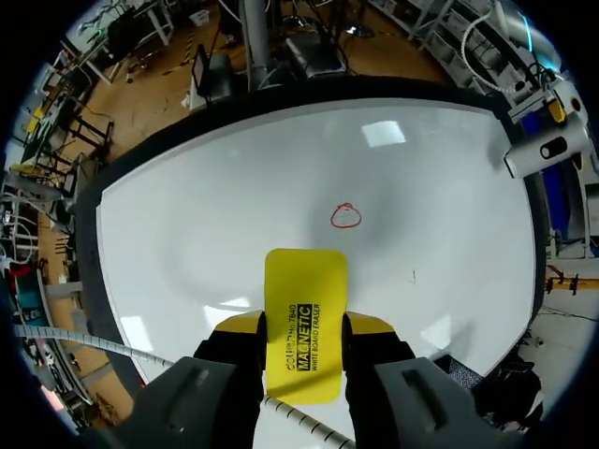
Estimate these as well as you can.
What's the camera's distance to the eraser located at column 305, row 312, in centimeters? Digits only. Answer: 9.8
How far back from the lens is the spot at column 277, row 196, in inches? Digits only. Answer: 8.2
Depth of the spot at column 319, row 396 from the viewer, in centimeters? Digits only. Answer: 8.7
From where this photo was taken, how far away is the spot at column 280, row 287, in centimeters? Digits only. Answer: 10.1
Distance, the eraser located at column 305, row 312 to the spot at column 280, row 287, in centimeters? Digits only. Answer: 1.9
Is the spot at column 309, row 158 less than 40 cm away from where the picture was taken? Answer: Yes
